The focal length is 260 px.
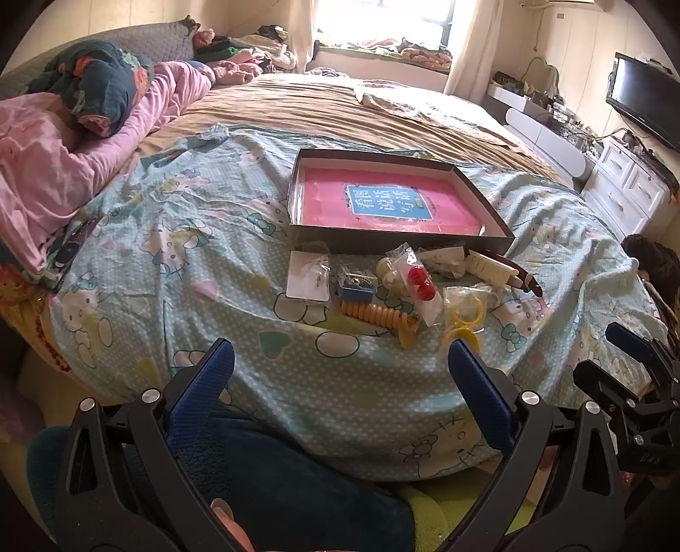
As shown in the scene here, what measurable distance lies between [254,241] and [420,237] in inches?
7.46

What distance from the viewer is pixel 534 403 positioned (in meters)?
0.058

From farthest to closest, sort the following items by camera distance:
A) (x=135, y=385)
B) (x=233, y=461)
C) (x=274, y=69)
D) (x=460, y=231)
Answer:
(x=274, y=69), (x=460, y=231), (x=135, y=385), (x=233, y=461)

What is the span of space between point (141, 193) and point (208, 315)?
1.009 ft

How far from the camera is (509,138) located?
892 mm

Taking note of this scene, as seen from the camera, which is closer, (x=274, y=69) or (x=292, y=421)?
(x=292, y=421)

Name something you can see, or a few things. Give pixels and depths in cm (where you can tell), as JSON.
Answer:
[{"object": "TV", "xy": [646, 102]}, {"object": "small blue box", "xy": [357, 289], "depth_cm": 22.7}, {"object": "Hello Kitty blanket", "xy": [191, 255], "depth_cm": 26.8}, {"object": "shallow dark box", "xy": [397, 239]}, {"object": "brown watch strap", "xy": [517, 274], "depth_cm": 24.4}, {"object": "orange spiral band", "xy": [374, 316]}]

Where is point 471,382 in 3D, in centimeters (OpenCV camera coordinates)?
(5.1, 4.3, 8.4)

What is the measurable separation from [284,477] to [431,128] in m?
0.914

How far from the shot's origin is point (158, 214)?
314 mm

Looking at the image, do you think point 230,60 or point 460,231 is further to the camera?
point 230,60

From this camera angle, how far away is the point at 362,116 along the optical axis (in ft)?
2.392

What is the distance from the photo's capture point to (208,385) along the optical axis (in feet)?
0.276

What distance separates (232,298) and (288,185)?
21.3 centimetres

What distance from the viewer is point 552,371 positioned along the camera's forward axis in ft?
0.675

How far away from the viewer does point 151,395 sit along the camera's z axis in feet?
0.204

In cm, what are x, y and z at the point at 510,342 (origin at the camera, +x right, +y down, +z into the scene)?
(18.5, 7.8, 23.2)

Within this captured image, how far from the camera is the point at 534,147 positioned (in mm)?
1445
